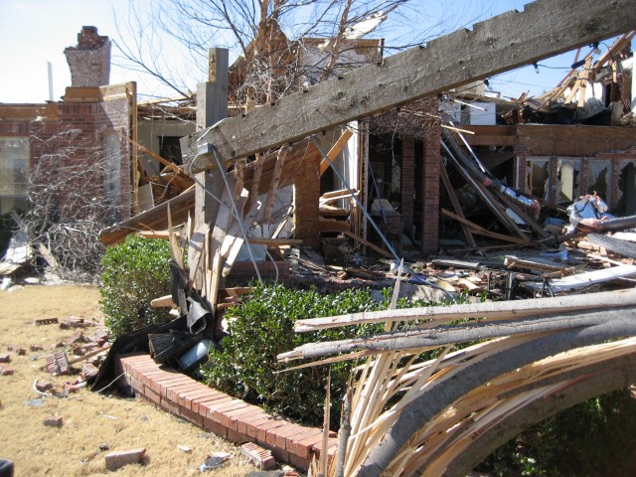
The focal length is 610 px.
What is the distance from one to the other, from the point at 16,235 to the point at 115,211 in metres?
2.08

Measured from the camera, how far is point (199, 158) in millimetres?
6176

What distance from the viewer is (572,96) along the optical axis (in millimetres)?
22703

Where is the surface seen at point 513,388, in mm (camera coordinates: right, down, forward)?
(739, 566, 2307)

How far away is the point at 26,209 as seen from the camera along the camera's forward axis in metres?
13.8

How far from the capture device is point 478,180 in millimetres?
17266

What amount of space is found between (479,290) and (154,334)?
6.26 meters

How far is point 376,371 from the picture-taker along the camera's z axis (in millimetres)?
2244

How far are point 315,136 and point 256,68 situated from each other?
498 centimetres

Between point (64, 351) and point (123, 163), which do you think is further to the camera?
point (123, 163)

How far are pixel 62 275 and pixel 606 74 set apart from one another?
798 inches

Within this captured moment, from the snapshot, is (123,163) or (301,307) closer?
(301,307)

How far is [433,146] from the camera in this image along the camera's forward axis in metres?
15.1

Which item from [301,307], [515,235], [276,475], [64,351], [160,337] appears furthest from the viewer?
[515,235]

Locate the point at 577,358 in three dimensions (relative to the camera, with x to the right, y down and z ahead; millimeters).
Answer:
(981, 452, 2303)

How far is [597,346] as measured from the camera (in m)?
2.43

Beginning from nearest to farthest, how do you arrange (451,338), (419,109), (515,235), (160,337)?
(451,338), (160,337), (419,109), (515,235)

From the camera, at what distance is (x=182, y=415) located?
4695 millimetres

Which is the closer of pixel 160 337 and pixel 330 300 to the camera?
pixel 330 300

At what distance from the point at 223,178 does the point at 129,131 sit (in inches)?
300

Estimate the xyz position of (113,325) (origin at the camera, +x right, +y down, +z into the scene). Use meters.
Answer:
(-2.28, 0.97, 6.79)

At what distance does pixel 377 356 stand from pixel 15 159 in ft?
45.1

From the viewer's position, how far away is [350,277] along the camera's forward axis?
36.8 feet
